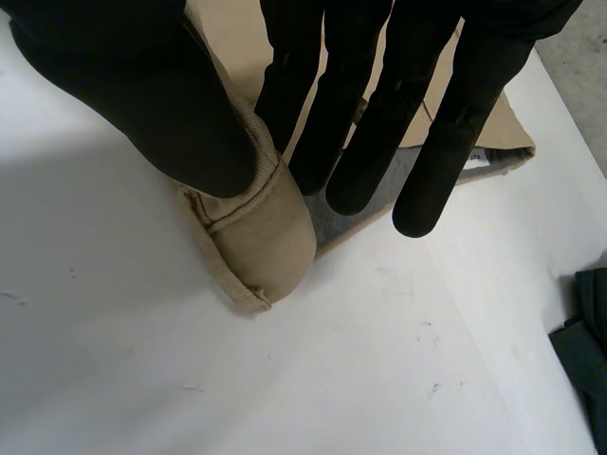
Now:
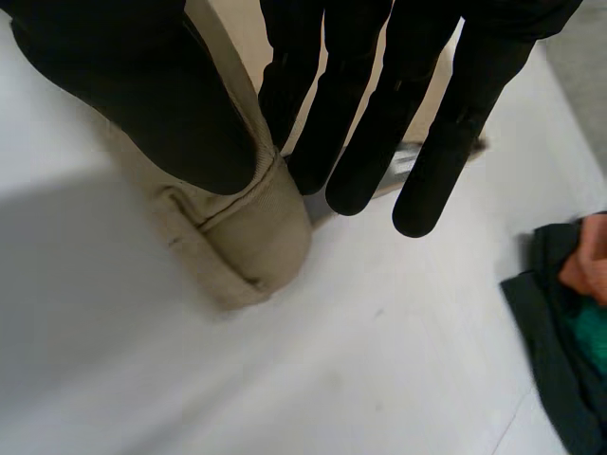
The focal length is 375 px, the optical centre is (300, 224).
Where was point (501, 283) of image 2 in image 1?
[549, 335]
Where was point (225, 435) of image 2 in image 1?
out of view
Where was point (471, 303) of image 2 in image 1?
[524, 361]
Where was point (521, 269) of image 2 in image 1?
[566, 316]
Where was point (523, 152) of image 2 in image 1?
[551, 186]
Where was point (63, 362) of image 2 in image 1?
out of view
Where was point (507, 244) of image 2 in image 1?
[550, 286]
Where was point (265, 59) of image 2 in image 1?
hidden
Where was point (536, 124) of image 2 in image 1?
[558, 156]
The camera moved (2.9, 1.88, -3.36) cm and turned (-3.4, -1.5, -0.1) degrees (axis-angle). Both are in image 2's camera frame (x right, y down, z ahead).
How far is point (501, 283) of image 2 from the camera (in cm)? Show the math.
Match in image 1: (549, 335)
Lens distortion: small
Without the rotation = (549, 335) rotated by (3.4, 1.5, 0.1) degrees = (559, 313)
Disparity in x = 559 - 501 = 58 px
Pixels from centre = 559 - 300 = 259 px
Depth = (focal length * move right - pixels from centre * move ahead) / disparity = (375 * 2.9 - 259 * (-3.36)) / 58 = (1087.5 - (-870.24)) / 58 = 1957.74 / 58 = 33.8 cm
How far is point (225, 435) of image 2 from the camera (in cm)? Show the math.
Match in image 1: out of view, so can't triangulate
Estimated depth ≈ 16.9 cm
